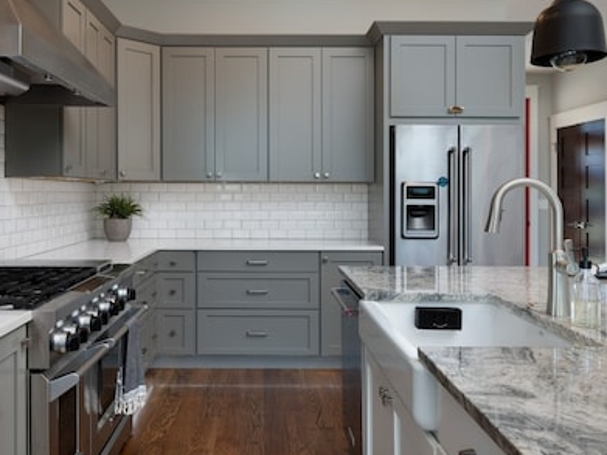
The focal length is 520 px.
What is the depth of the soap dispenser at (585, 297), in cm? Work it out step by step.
Endpoints: (585, 268), (585, 327)
Physical size ≈ 16.6 cm
Size in the image = 327 − 268 = 59 px
Distance from the camera = focal length × physical size / size in the image = 520 × 16.6 / 59 = 146.3 cm
